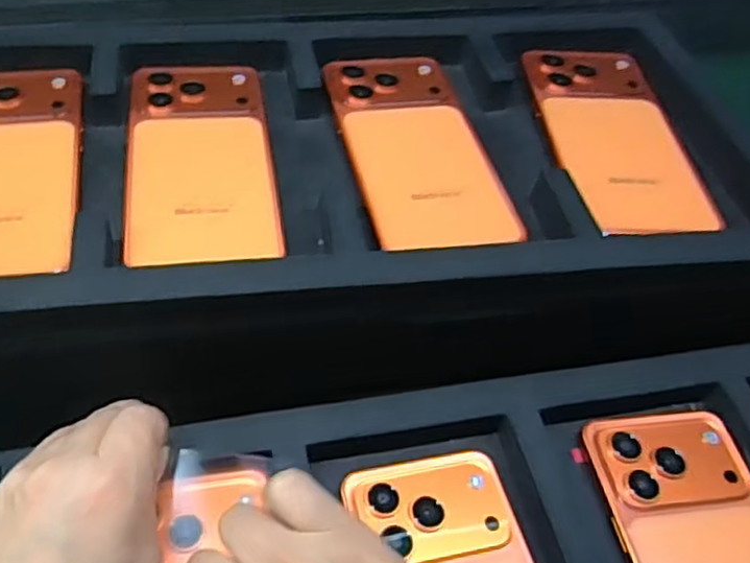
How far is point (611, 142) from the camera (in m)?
0.40
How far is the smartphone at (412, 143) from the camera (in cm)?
38.3
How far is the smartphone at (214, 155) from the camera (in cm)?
36.9
